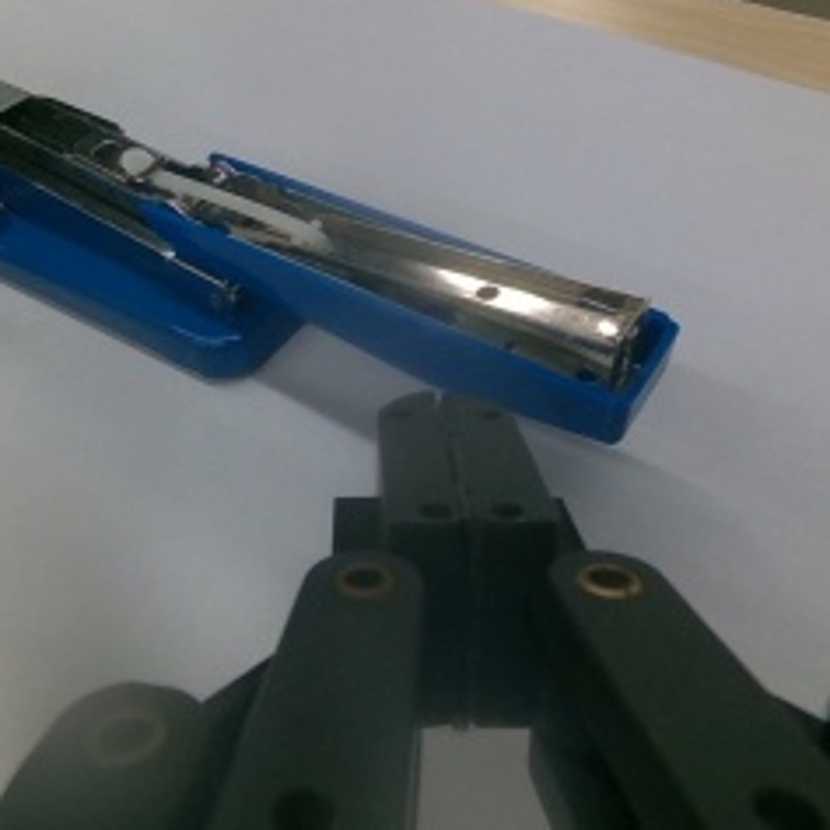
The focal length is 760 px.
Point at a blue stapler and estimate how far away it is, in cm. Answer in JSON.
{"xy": [204, 257], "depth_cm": 16.9}
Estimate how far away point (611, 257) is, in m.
0.196
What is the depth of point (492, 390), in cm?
13.8
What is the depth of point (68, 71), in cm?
28.0
